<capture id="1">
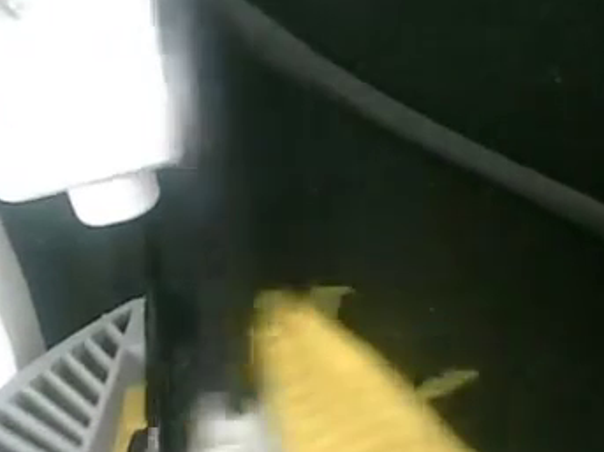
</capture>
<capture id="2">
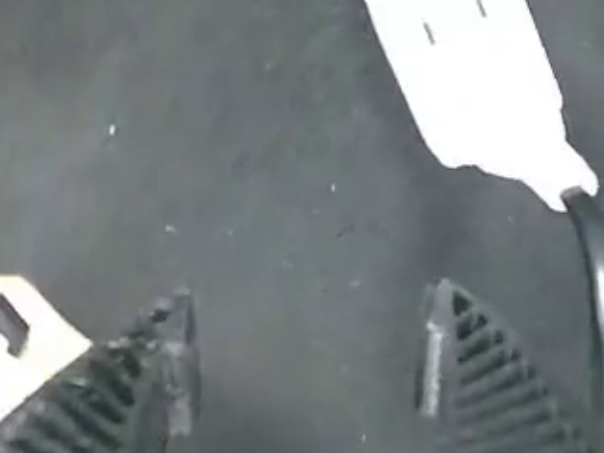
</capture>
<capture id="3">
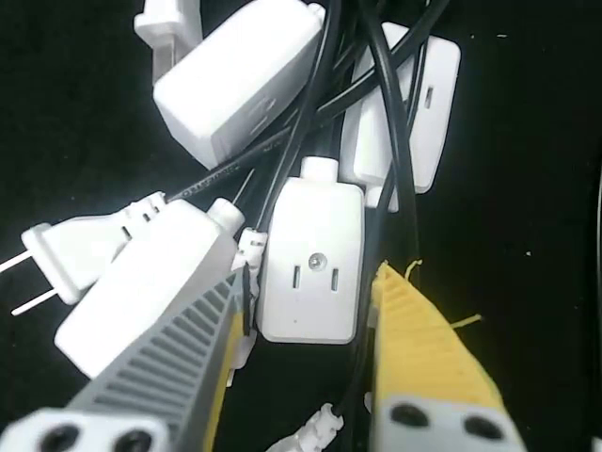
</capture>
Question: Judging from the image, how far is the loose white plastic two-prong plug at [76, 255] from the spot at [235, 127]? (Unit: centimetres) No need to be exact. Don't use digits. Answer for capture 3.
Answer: Six centimetres.

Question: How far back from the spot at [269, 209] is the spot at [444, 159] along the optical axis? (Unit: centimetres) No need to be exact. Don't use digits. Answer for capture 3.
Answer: Four centimetres.

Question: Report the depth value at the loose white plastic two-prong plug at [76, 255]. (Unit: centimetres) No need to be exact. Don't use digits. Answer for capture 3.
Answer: Twelve centimetres.

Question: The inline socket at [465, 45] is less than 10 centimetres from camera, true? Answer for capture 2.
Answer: No.

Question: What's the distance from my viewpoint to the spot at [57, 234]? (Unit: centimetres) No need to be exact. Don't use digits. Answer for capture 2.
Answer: Twenty-one centimetres.

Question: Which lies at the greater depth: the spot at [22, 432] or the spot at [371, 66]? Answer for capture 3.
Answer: The spot at [371, 66].

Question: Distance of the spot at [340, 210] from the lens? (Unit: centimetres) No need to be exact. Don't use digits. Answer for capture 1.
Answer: Twelve centimetres.

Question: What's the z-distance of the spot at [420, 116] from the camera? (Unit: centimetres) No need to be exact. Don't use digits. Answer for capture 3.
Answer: Fourteen centimetres.

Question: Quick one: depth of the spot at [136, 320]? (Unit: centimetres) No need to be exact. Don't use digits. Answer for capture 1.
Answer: Eleven centimetres.

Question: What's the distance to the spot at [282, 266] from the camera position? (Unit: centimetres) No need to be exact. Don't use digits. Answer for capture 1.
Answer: Twelve centimetres.

